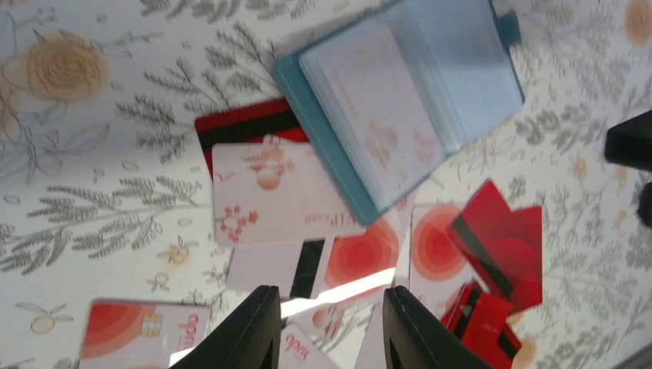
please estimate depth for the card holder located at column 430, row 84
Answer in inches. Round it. 8 in
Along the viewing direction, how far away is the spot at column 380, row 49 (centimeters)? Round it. 19 cm
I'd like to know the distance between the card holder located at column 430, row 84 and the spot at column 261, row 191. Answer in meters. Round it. 0.12 m
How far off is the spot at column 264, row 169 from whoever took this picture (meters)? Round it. 0.18 m
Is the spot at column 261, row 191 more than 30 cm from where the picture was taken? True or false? false
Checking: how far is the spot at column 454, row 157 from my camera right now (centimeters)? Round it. 23 cm
